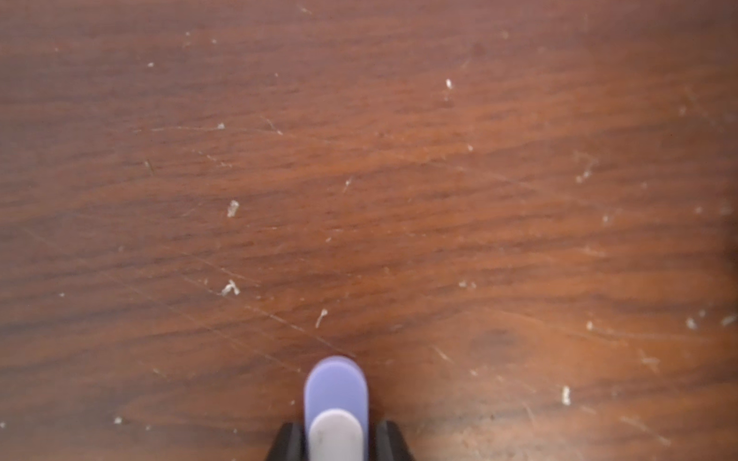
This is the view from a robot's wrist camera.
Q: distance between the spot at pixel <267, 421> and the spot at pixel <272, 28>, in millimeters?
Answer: Approx. 115 millimeters
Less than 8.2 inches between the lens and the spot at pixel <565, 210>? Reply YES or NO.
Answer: YES
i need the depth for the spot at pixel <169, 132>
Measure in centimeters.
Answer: Approx. 9.6 centimeters
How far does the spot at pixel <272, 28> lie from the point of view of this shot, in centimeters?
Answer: Approx. 10.0 centimeters
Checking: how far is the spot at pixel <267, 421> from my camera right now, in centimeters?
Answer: Approx. 9.2 centimeters
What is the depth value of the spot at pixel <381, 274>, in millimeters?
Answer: Approx. 98 millimeters
